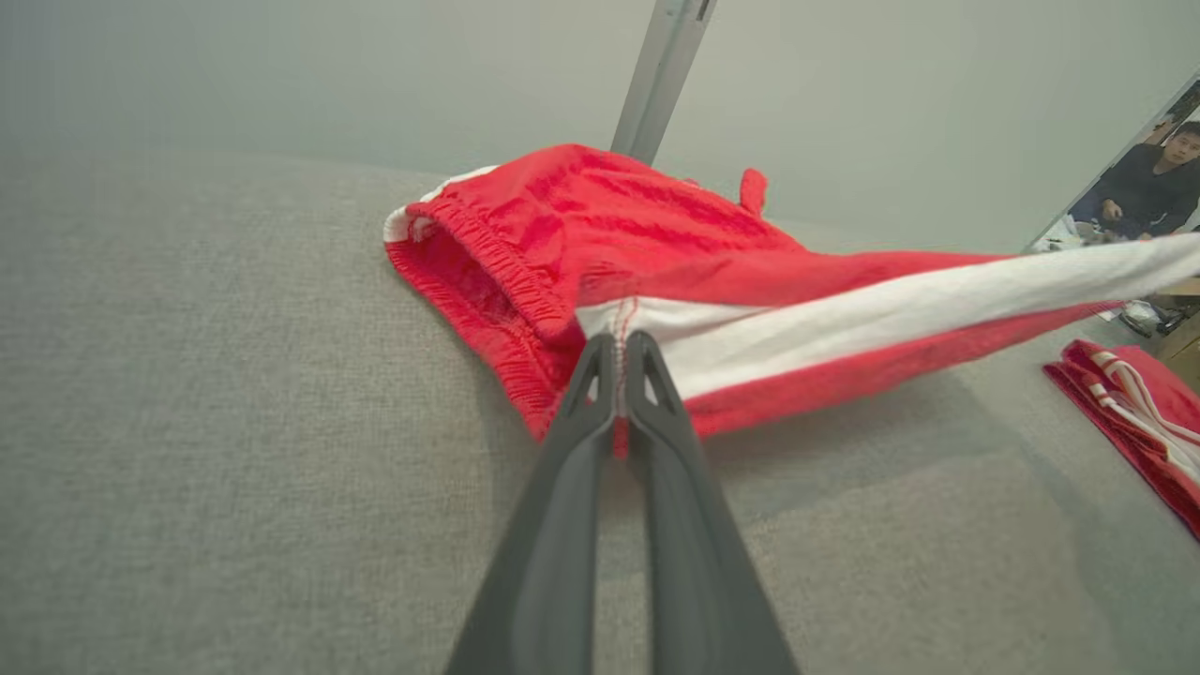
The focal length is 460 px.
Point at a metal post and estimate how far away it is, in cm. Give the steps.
Position in the image: (662, 74)
Edges: (636, 64), (684, 83)
Apparent span = sqrt((684 - 636)^2 + (83 - 64)^2) = 52 px
Real span: about 7.0 cm
Depth = focal length * real span / apparent span = 460 * 7.0 / 52 = 61.9 cm
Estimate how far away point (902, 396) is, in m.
0.281
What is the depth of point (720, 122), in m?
0.661
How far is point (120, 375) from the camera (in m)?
0.150
